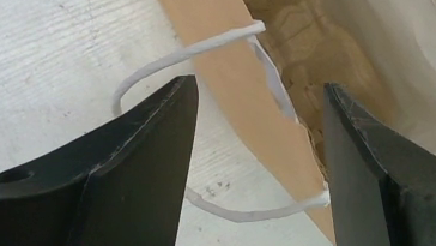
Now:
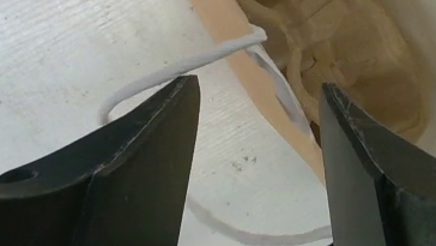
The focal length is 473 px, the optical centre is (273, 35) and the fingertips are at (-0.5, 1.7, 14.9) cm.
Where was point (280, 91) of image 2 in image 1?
[275, 87]
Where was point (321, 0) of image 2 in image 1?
[299, 25]
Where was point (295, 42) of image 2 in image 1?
[276, 59]
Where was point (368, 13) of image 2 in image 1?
[339, 41]
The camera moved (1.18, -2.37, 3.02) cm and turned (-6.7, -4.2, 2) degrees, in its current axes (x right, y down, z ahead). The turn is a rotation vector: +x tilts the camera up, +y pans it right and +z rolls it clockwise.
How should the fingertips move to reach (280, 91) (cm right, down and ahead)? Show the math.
In image 1: (275, 87)
Lens distortion: small
Without the rotation = (275, 87) rotated by (6.7, 4.2, -2) degrees = (311, 31)
Shift in y = 31 - 91 = -60 px
Pixels from centre = 31 - 35 = -4 px
Depth = (focal length · move down - pixels from centre · move ahead) / shift = (473 · (-2.37) - (-4) · 3.02) / (-60) = (-1121.01 - (-12.08)) / (-60) = -1108.93 / (-60) = 18.5 cm
Right of the camera = (x - centre x) · depth / focal length = (280 - 273) · 18.5 / 473 = 0.3 cm
Down from the camera = (y - centre y) · depth / focal length = (91 - 35) · 18.5 / 473 = 2.2 cm
From the fingertips = (right, down, depth) - fingertips = (0.3, 2.2, 18.5) - (-0.5, 1.7, 14.9) = (0.8, 0.5, 3.6) cm
Would the fingertips close on that exact spot? no
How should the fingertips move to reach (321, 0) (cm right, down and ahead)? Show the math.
In image 1: (299, 25)
Lens distortion: small
Without the rotation = (299, 25) rotated by (6.7, 4.2, -2) degrees = (333, -33)
Shift in y = -33 - 0 = -33 px
Pixels from centre = -33 - 35 = -68 px
Depth = (focal length · move down - pixels from centre · move ahead) / shift = (473 · (-2.37) - (-68) · 3.02) / (-33) = (-1121.01 - (-205.36)) / (-33) = -915.65 / (-33) = 27.7 cm
Right of the camera = (x - centre x) · depth / focal length = (321 - 273) · 27.7 / 473 = 2.8 cm
Down from the camera = (y - centre y) · depth / focal length = (0 - 35) · 27.7 / 473 = -2.0 cm
From the fingertips = (right, down, depth) - fingertips = (2.8, -2.0, 27.7) - (-0.5, 1.7, 14.9) = (3.3, -3.7, 12.8) cm
Would the fingertips close on that exact spot? no
